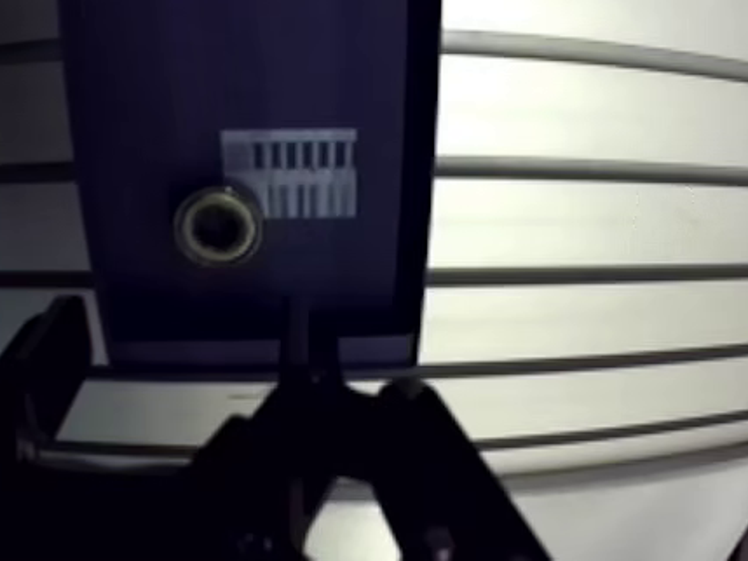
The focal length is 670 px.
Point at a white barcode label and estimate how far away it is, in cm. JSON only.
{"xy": [293, 164], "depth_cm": 25.1}
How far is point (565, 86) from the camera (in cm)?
24.4
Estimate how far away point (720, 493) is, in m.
0.34
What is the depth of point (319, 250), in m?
0.27
